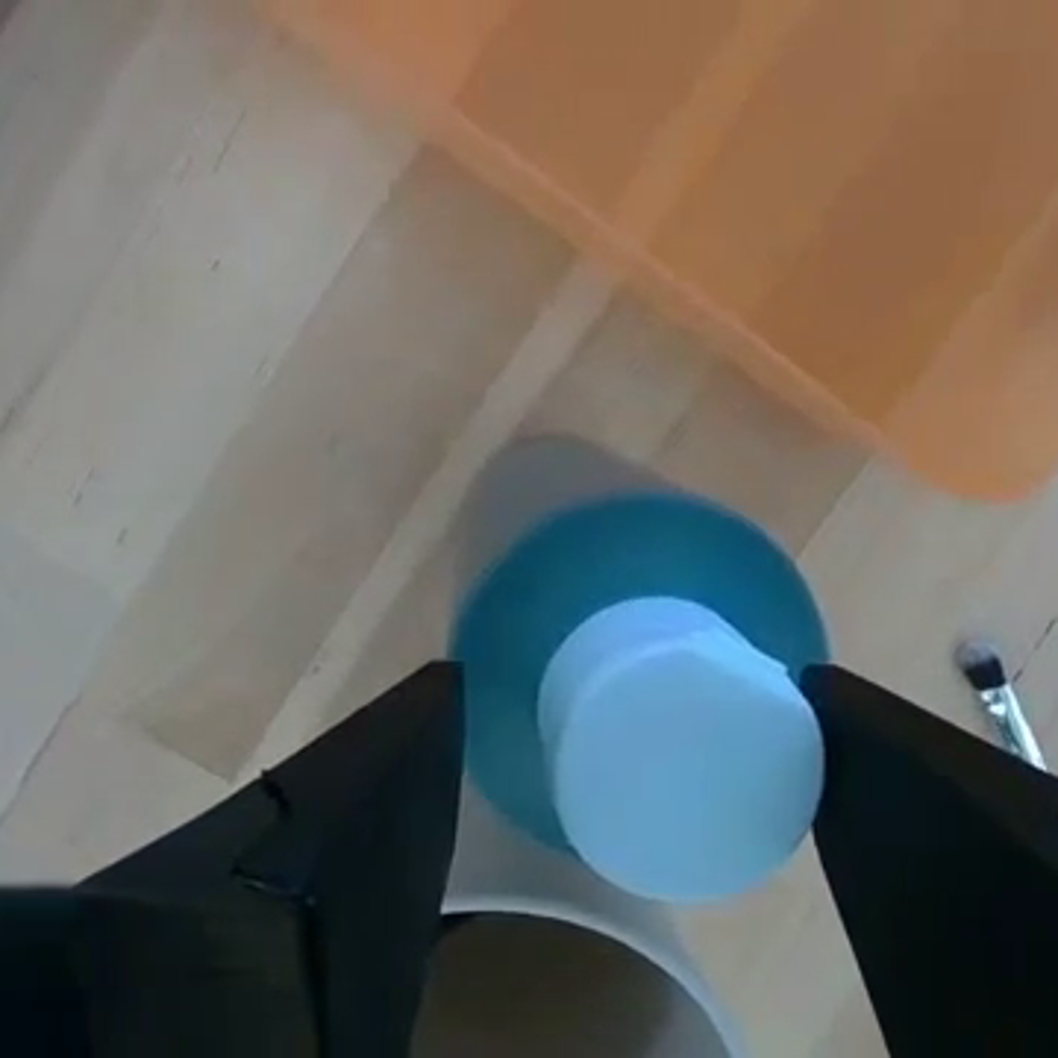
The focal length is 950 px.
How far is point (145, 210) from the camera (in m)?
0.230
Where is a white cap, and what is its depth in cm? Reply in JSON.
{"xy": [680, 730], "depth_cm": 8.9}
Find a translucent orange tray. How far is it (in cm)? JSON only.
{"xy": [921, 189], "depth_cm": 24.3}
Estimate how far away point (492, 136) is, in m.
0.233
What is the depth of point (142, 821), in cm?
25.6
